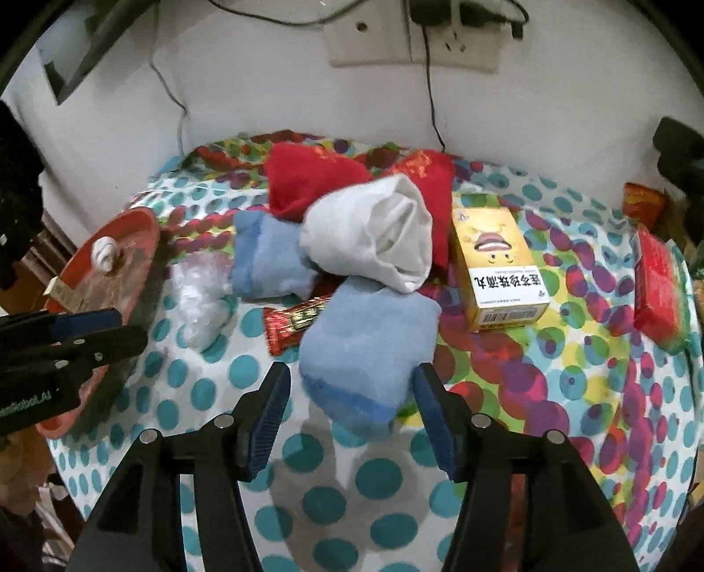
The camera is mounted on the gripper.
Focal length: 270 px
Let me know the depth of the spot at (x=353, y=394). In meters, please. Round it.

Roughly 0.11 meters.

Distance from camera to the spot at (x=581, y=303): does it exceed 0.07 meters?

yes

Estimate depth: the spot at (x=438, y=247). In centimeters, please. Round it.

16 centimeters from the camera.

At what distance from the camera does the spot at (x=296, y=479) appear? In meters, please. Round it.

Approximately 0.13 meters.

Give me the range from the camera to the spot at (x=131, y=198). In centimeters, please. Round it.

Somewhere near 34 centimeters.

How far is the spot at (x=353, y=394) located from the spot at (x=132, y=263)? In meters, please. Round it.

Just about 0.33 meters.

